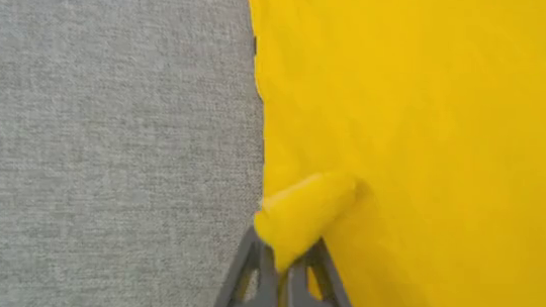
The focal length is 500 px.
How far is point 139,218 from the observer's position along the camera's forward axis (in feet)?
0.489

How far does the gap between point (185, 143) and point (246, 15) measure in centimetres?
6.0

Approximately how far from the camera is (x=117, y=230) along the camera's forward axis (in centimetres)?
14.6

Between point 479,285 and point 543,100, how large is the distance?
0.335ft

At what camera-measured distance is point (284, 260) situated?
0.282 ft

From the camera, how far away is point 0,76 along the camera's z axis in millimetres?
151

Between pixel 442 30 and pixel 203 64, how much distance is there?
111 millimetres

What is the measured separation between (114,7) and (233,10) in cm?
4.2

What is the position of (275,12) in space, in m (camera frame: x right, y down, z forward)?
(0.001, -0.054, 0.192)

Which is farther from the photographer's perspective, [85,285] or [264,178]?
[264,178]

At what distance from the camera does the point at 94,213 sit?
146 mm

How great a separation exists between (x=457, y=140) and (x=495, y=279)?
0.056 meters

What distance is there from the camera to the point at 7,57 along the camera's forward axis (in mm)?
154

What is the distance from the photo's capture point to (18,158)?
144mm

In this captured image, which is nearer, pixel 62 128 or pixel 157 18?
pixel 62 128

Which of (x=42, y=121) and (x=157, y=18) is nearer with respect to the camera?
(x=42, y=121)

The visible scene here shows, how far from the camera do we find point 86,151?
151 millimetres

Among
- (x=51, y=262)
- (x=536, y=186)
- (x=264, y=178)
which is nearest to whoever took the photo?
(x=51, y=262)

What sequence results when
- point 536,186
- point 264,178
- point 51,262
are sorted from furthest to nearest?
1. point 536,186
2. point 264,178
3. point 51,262

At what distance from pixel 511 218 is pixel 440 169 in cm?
3.7

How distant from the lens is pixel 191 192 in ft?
0.516

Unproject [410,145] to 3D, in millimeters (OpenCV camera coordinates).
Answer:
(52, -3, 188)

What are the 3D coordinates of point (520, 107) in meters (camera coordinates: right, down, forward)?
(0.111, -0.021, 0.219)
